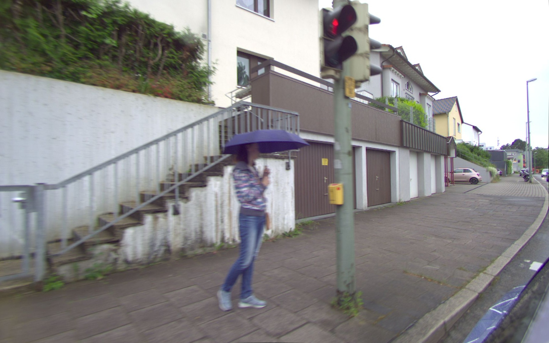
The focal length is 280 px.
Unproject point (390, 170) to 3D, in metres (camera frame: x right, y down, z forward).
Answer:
(5.10, 0.10, 12.12)

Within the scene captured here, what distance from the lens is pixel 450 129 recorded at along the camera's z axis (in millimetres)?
38301

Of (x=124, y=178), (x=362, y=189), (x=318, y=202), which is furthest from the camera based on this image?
(x=362, y=189)

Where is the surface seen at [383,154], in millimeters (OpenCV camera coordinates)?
(4629, -534, 11670)

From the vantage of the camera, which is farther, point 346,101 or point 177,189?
point 177,189

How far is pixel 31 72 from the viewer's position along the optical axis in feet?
14.7

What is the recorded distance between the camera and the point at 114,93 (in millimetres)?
4920

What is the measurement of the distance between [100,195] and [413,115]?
1467 centimetres

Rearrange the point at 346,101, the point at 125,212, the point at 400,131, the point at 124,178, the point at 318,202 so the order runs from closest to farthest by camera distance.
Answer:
1. the point at 346,101
2. the point at 125,212
3. the point at 124,178
4. the point at 318,202
5. the point at 400,131

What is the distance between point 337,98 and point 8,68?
4943 millimetres

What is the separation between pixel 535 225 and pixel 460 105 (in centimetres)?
4399

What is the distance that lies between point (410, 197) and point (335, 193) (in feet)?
18.0

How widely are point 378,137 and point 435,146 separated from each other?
293 inches

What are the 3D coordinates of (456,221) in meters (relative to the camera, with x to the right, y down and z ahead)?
(4.98, 1.39, 7.61)

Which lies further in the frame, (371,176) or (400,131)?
(400,131)

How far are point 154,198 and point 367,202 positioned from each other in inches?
309

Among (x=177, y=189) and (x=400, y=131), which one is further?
(x=400, y=131)

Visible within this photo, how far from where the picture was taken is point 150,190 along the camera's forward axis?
526 centimetres

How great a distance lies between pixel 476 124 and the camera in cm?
5473

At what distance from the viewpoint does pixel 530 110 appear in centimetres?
2889

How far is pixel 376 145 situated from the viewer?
10623 millimetres

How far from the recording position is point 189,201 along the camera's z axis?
4.46 metres

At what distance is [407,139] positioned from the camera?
12317mm
